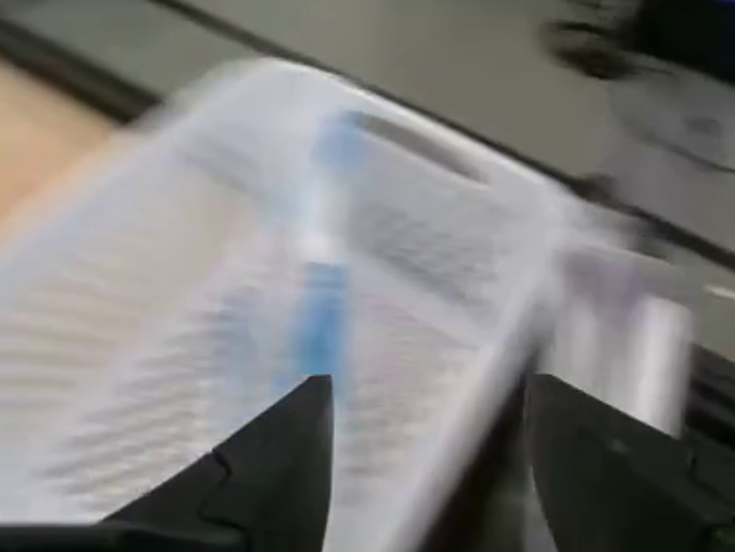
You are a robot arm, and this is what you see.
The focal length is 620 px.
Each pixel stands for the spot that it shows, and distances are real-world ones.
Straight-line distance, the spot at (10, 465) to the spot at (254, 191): 14.6 centimetres.
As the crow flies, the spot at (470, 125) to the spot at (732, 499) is 168.2 centimetres.
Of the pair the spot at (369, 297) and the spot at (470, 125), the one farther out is the spot at (470, 125).
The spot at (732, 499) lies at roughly 6.0 centimetres from the camera.
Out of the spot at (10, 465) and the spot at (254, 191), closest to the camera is the spot at (10, 465).
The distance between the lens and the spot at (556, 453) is 8.8 centimetres.
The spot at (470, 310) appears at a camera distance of 26.9 centimetres.
